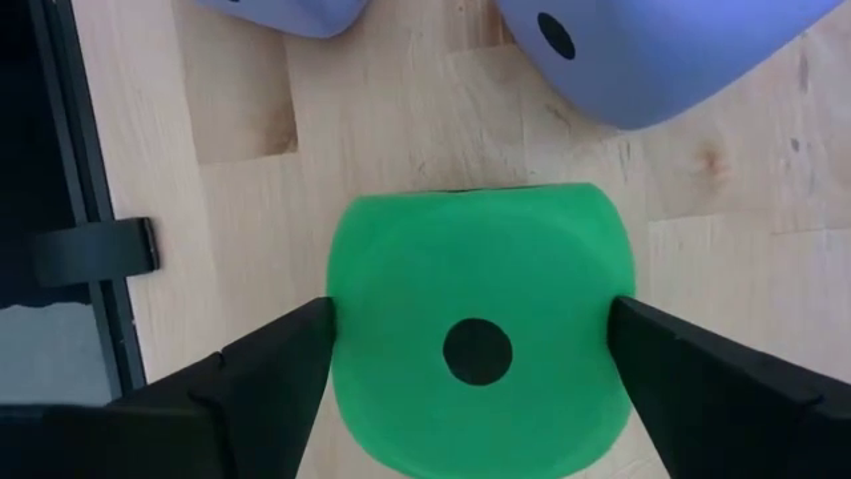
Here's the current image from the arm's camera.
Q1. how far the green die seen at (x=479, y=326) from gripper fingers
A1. 5 mm

